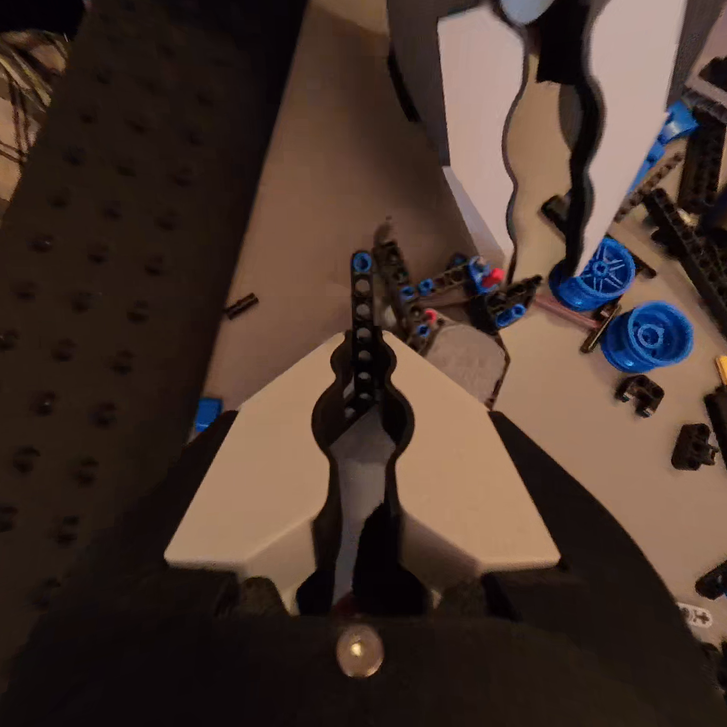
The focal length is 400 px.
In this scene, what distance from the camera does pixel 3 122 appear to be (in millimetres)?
187

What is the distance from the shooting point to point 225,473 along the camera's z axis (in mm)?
78

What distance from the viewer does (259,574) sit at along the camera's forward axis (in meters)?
0.062

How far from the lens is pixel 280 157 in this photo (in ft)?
0.689

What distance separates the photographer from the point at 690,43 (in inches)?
4.78

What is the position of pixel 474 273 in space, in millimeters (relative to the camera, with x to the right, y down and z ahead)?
(47, -38, 169)

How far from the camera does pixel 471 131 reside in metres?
0.139

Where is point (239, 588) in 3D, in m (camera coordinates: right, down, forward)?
(-0.019, 0.034, 0.060)

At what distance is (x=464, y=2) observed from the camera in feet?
0.390

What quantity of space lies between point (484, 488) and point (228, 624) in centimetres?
4.8

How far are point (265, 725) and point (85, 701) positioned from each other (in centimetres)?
2.1

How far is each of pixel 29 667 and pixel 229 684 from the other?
0.028 m

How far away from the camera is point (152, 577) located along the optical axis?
0.060 m

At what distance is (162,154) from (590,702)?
225 millimetres

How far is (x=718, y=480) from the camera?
0.616 feet

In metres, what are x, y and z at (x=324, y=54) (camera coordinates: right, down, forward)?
(-0.022, -0.170, 0.226)

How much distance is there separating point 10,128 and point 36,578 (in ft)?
0.653
